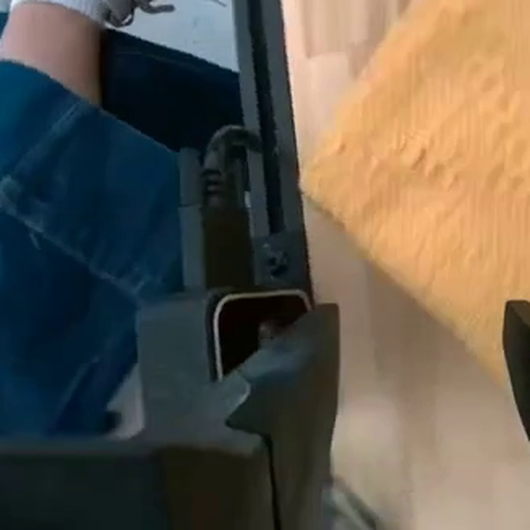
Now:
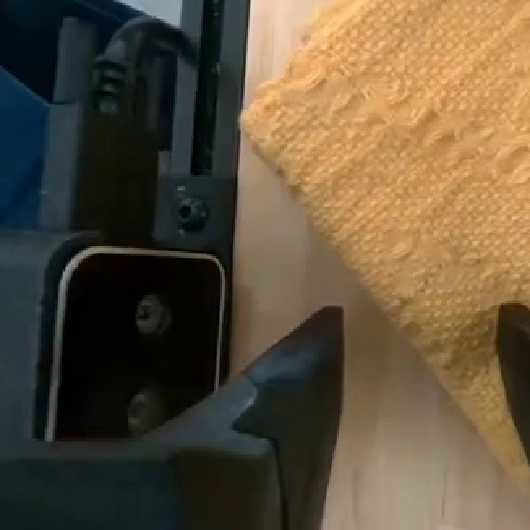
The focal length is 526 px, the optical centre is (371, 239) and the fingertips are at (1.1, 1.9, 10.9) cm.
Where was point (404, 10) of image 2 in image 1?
[395, 87]
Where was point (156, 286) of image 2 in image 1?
[267, 314]
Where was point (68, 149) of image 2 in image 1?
[197, 232]
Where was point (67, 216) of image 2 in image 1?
[202, 279]
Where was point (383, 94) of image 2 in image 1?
[386, 146]
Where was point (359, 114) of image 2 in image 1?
[371, 162]
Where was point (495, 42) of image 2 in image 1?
[463, 98]
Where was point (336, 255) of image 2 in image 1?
[384, 271]
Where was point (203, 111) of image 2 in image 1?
[270, 181]
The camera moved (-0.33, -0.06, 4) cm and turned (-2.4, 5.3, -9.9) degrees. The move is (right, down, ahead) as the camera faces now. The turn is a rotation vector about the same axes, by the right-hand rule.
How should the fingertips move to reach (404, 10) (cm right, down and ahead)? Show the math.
In image 1: (395, 87)
Lens distortion: small
With the camera's turn undone = (395, 87) rotated by (2.4, -5.3, 9.9) degrees = (375, 66)
Parallax in y = 66 - 10 = 56 px
Pixels from centre = 66 - 239 = -173 px
Depth = (focal length * move down - pixels from centre * move ahead) / parallax = (526 * (-0.06) - (-173) * 4) / 56 = (-31.56 - (-692)) / 56 = 660.44 / 56 = 11.8 cm
Right of the camera = (x - centre x) * depth / focal length = (404 - 371) * 11.8 / 526 = 0.7 cm
Down from the camera = (y - centre y) * depth / focal length = (10 - 239) * 11.8 / 526 = -5.1 cm
From the fingertips = (right, down, depth) - fingertips = (0.7, -5.1, 11.8) - (1.1, 1.9, 10.9) = (-0.4, -7.0, 0.9) cm
If I closed now, would that point be between the fingertips? no
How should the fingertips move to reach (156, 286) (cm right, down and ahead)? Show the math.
In image 1: (267, 314)
Lens distortion: small
With the camera's turn undone = (267, 314) rotated by (2.4, -5.3, 9.9) degrees = (206, 270)
Parallax in x = 206 - 156 = 50 px
Pixels from centre = 206 - 371 = -165 px
Depth = (focal length * move right - pixels from centre * move ahead) / parallax = (526 * (-0.33) - (-165) * 4) / 50 = (-173.58 - (-660)) / 50 = 486.42 / 50 = 9.7 cm
Right of the camera = (x - centre x) * depth / focal length = (156 - 371) * 9.7 / 526 = -4.0 cm
Down from the camera = (y - centre y) * depth / focal length = (286 - 239) * 9.7 / 526 = 0.9 cm
From the fingertips = (right, down, depth) - fingertips = (-4.0, 0.9, 9.7) - (1.1, 1.9, 10.9) = (-5.1, -1.0, -1.2) cm
If I closed now, would that point be between the fingertips? no
